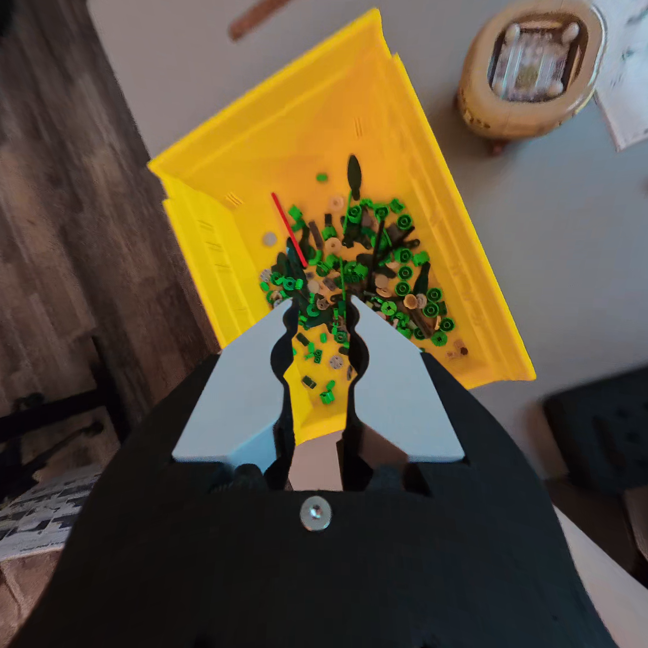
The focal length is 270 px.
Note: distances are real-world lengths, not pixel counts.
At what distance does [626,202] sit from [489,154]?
127 millimetres

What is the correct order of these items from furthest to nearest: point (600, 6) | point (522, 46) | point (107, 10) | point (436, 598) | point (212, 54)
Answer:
point (107, 10), point (212, 54), point (600, 6), point (522, 46), point (436, 598)

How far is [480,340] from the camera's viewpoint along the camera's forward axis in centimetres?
23.6

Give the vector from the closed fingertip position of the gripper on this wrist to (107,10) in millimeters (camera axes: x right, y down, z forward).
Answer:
(-278, -388, 196)

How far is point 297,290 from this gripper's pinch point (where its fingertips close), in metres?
0.164

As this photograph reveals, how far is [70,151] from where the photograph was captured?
123.7 cm

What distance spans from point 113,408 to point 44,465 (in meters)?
0.577

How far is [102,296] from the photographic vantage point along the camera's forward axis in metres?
1.262

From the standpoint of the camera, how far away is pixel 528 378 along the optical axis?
18.9 cm

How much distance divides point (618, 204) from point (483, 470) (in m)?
0.334

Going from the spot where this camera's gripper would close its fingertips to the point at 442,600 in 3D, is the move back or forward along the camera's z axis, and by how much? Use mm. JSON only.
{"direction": "back", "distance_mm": 112}

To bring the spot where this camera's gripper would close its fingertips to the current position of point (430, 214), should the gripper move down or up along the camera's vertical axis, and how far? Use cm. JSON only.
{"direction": "up", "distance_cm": 7.9}

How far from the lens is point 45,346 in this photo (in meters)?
1.361

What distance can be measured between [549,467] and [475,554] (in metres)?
0.330

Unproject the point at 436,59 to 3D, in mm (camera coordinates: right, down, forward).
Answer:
(113, -265, 273)

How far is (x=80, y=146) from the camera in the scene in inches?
48.16

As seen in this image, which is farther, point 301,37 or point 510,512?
point 301,37

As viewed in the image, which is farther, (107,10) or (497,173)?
(107,10)

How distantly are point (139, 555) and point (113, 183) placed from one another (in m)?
1.605

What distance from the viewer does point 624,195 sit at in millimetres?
248

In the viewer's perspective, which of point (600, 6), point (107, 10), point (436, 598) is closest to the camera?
point (436, 598)

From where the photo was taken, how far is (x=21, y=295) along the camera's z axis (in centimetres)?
136.9

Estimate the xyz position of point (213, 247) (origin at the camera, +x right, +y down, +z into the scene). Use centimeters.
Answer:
(-10.9, -7.5, 26.9)

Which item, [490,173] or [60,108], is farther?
[60,108]

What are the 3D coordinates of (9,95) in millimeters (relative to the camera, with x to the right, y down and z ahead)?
(-1488, -1084, 1287)

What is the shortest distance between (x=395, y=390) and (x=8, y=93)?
223.3 centimetres

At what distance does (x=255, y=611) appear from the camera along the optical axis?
0.040 meters
